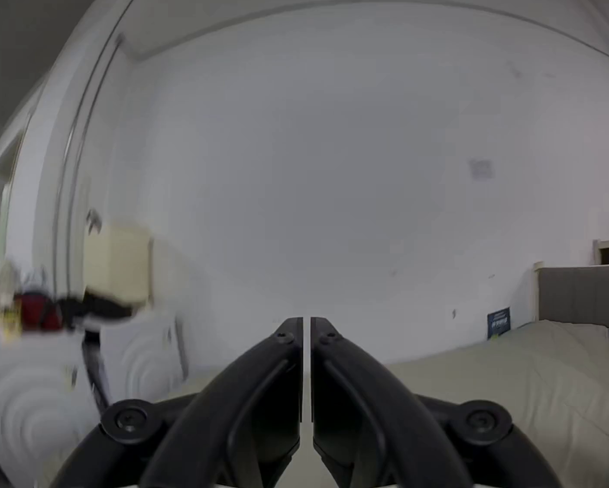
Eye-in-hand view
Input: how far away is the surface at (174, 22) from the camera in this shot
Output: About 4.9 ft.
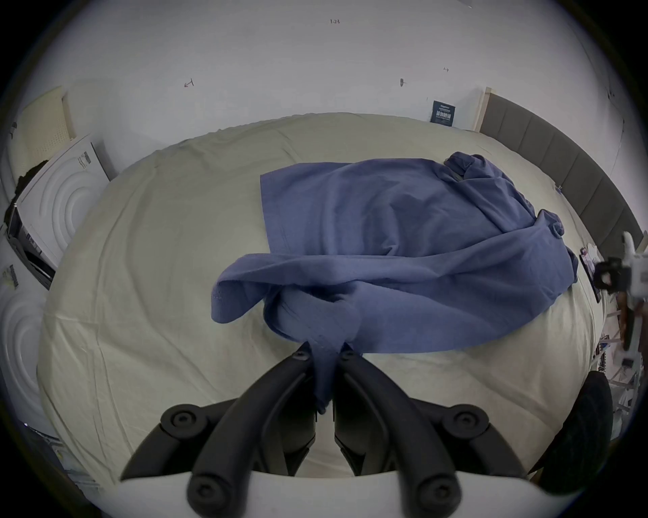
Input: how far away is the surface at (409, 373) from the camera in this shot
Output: About 0.4 ft.
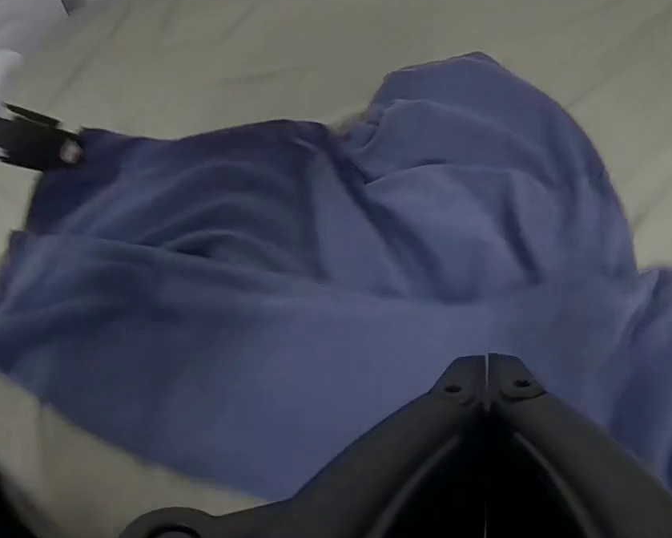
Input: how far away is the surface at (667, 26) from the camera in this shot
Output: About 1.3 ft.
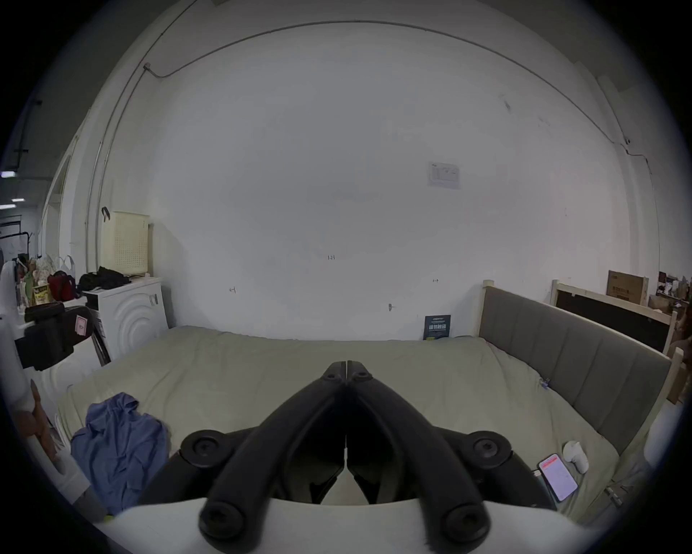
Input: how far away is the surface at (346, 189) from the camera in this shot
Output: About 3.6 ft.
